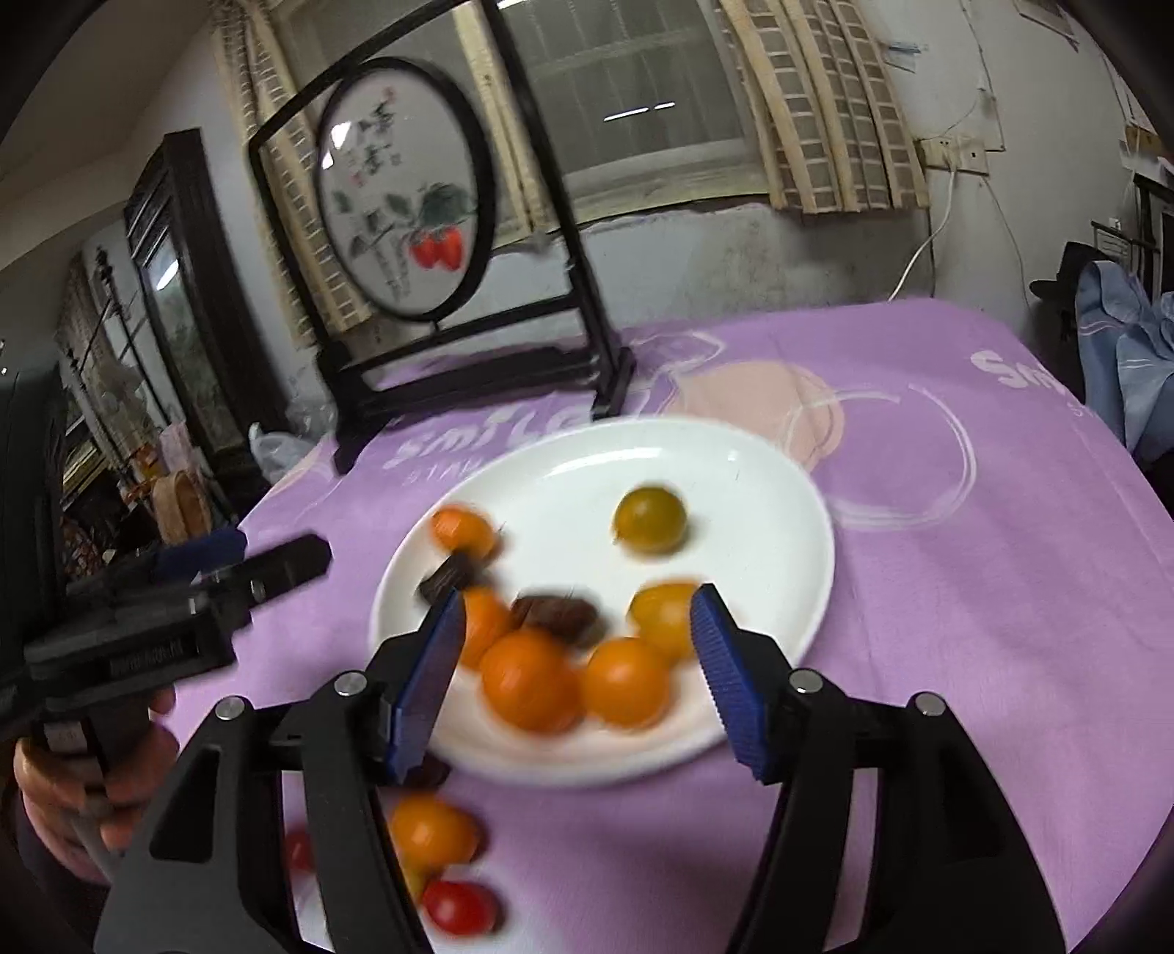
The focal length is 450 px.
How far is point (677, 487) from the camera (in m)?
0.291
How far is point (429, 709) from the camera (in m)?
0.084
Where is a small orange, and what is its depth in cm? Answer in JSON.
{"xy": [625, 674], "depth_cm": 15.9}
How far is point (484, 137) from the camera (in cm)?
27.1
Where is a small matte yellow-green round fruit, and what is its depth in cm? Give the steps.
Location: (650, 521)
Opposite edges: (613, 520), (687, 520)
Span in the image = 687 - 613 = 74 px
Actual span ~ 4.0 cm
Depth = focal length * actual span / span in the image = 450 * 4.0 / 74 = 24.3 cm
